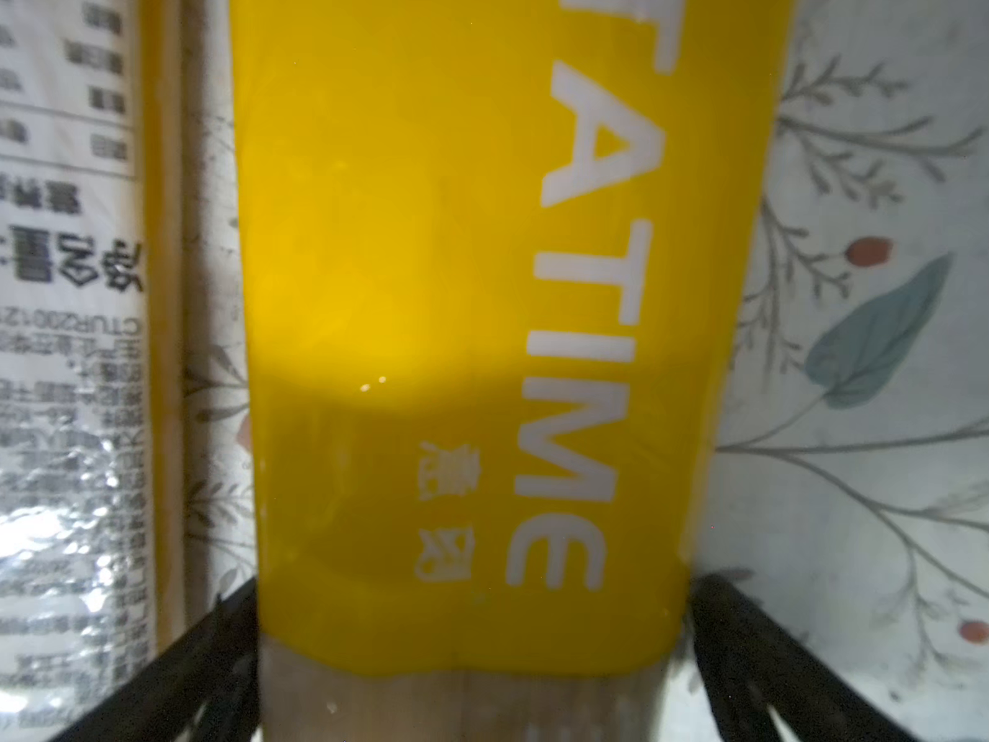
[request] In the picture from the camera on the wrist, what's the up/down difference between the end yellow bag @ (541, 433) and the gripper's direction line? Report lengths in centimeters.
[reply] up by 5.1
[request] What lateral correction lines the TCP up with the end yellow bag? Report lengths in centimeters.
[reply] right by 0.9
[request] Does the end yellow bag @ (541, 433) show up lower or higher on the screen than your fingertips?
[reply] higher
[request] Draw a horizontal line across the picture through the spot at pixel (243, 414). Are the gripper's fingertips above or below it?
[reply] below
